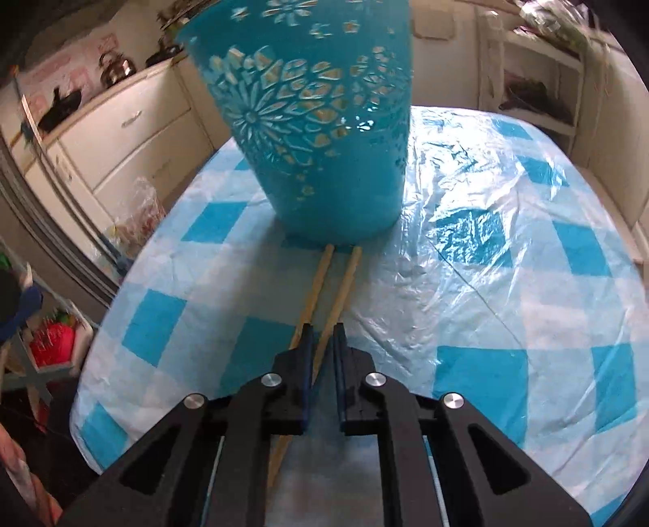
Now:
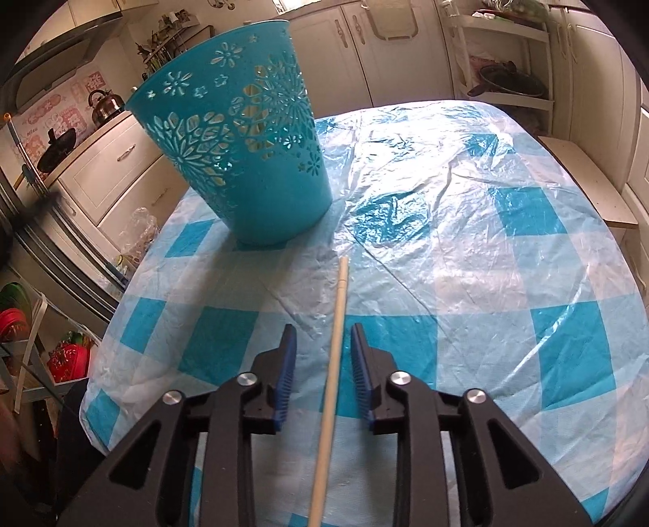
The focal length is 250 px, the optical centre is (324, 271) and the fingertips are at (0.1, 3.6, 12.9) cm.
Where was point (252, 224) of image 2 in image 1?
[324, 218]
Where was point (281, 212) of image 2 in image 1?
[363, 211]
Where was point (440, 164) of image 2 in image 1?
[508, 185]
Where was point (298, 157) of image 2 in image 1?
[399, 149]
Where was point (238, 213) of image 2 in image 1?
[310, 202]
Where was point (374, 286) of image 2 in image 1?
[471, 315]
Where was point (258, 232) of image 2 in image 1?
[327, 229]
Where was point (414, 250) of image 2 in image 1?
[501, 278]
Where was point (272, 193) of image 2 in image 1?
[363, 187]
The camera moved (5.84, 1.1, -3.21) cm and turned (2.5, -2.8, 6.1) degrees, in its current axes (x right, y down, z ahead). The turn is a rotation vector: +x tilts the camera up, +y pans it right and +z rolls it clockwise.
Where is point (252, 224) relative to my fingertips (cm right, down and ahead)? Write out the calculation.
Same point in image 1: (324, 218)
Lens distortion: small
Corrected for the turn = (324, 218) rotated by (-2.5, 2.8, -6.1) degrees = (331, 229)
Disparity in x = 331 - 252 = 79 px
Pixels from centre = 331 - 324 = 7 px
Depth = (focal length * move right - pixels from centre * move ahead) / disparity = (250 * 5.84 - 7 * (-3.21)) / 79 = (1460 - (-22.47)) / 79 = 1482.47 / 79 = 18.8 cm
Right of the camera: about -5.6 cm
Down from the camera: about -3.7 cm
From the fingertips = (right, down, depth) - fingertips = (-5.6, -3.7, 18.8) - (0.1, 3.6, 12.9) = (-5.7, -7.3, 5.9) cm
Between the fingers? no
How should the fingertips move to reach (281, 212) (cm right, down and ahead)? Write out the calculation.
Same point in image 1: (363, 211)
Lens distortion: small
Corrected for the turn = (363, 211) rotated by (-2.5, 2.8, -6.1) degrees = (369, 218)
Disparity in x = 369 - 281 = 88 px
Pixels from centre = 369 - 324 = 45 px
Depth = (focal length * move right - pixels from centre * move ahead) / disparity = (250 * 5.84 - 45 * (-3.21)) / 88 = (1460 - (-144.45)) / 88 = 1604.45 / 88 = 18.2 cm
Right of the camera: about -3.3 cm
Down from the camera: about -4.4 cm
From the fingertips = (right, down, depth) - fingertips = (-3.3, -4.4, 18.2) - (0.1, 3.6, 12.9) = (-3.4, -8.0, 5.3) cm
Between the fingers? no
